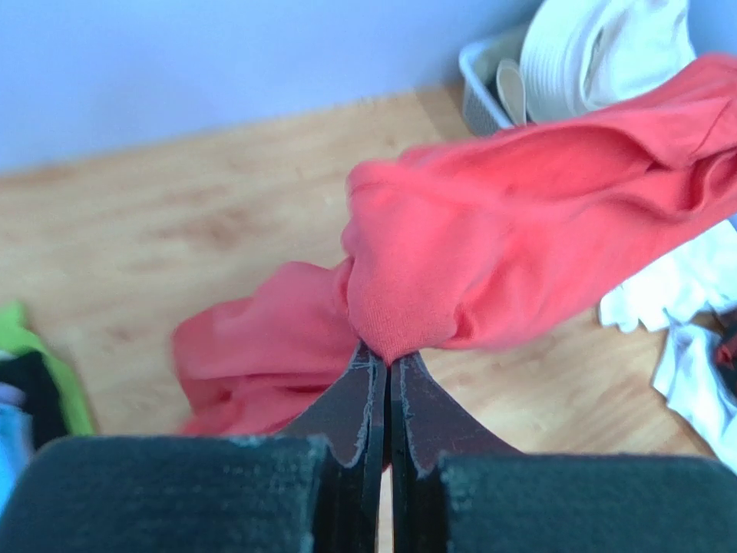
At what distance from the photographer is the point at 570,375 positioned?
660mm

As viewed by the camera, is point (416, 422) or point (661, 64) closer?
point (416, 422)

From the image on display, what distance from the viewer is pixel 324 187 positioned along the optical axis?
27.77 inches

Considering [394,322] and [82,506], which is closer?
[82,506]

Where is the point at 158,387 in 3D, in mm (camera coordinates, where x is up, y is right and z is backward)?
(-123, -231, -558)

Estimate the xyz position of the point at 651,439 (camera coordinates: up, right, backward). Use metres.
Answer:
(-0.219, 0.379, -0.644)

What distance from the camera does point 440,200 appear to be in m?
0.15

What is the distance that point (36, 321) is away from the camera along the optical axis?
56.2 centimetres

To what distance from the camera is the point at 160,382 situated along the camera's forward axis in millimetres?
560

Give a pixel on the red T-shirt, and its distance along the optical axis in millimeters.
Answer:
[540, 231], 154 millimeters

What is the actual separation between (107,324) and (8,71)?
27.0 cm

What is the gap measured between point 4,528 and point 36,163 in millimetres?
706

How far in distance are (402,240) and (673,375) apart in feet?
2.26

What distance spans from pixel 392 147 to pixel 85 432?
537 millimetres

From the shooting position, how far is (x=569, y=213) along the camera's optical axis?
15.8 centimetres

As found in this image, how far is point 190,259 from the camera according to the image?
62.5cm

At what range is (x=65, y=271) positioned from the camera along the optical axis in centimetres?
59.0
